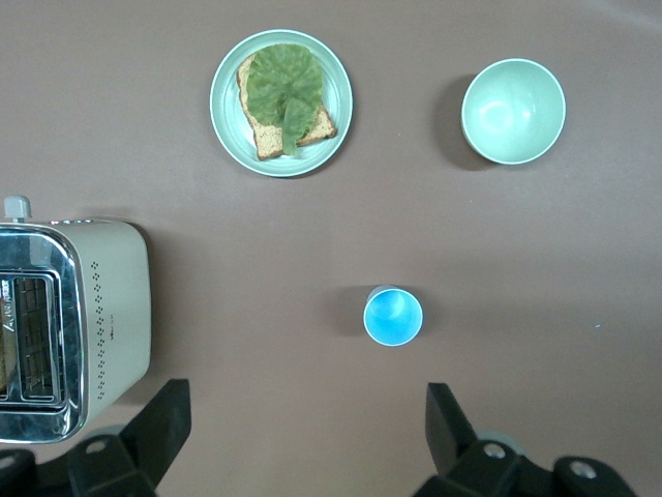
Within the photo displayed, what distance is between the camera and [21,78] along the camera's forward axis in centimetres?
58.1

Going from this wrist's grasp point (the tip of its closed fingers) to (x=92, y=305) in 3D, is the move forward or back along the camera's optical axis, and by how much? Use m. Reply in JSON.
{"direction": "forward", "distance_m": 0.294}

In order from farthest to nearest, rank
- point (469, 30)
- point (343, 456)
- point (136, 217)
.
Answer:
point (343, 456), point (136, 217), point (469, 30)

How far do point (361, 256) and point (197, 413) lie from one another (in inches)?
14.31

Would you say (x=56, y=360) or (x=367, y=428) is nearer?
(x=56, y=360)

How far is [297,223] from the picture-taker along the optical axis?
0.598 metres

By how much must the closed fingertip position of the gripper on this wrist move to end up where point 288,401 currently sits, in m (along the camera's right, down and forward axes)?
(-0.063, 0.172, 0.467)

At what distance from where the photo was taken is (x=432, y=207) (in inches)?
23.27

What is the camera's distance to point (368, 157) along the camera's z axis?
585 millimetres

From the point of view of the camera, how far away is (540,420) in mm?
626

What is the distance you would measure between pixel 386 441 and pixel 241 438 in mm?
232

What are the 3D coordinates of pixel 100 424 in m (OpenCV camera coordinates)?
(-0.378, 0.276, 0.643)

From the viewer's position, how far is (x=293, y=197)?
0.593m

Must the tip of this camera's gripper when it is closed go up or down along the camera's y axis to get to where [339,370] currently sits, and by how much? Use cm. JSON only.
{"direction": "down", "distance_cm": 12.0}

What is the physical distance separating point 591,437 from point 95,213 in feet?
2.769

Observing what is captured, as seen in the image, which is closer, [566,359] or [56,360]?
[56,360]

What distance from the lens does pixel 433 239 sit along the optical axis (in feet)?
1.957

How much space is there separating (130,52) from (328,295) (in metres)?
0.456

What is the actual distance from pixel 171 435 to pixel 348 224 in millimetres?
479

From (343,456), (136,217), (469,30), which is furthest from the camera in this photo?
(343,456)

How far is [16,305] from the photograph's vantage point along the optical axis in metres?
0.442

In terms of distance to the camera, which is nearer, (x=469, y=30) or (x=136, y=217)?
(x=469, y=30)

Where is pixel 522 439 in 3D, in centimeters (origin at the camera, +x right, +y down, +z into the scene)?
(29.9, 29.6, 63.1)

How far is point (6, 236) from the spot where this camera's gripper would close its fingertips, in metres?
0.444

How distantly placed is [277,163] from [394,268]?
9.13 inches

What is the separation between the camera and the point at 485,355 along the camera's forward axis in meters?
0.616

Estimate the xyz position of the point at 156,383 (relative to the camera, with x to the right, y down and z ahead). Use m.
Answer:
(-0.282, 0.207, 0.632)
